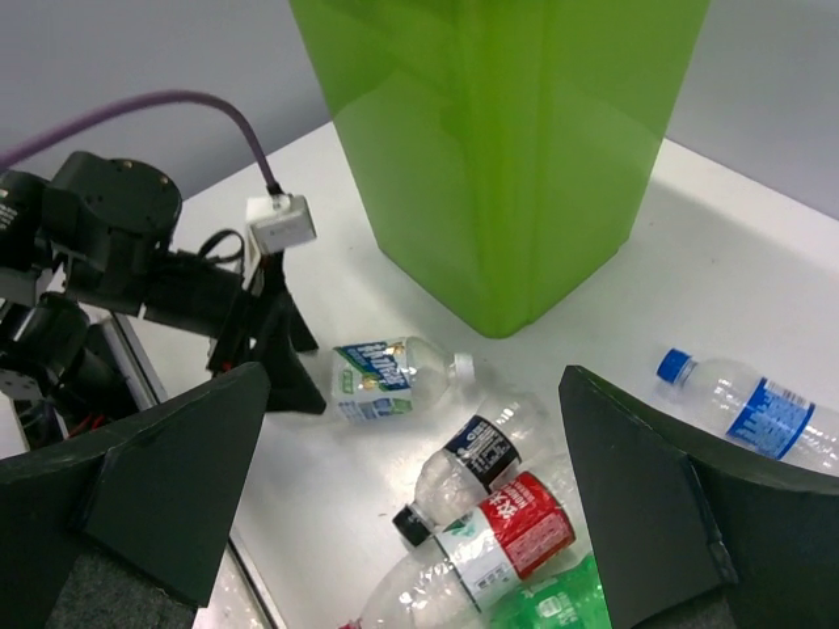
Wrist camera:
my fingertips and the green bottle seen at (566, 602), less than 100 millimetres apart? No
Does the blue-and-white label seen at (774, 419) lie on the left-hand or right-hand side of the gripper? right
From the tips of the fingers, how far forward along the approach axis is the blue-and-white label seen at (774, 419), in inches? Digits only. 4.4
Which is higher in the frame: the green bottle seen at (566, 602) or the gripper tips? The gripper tips
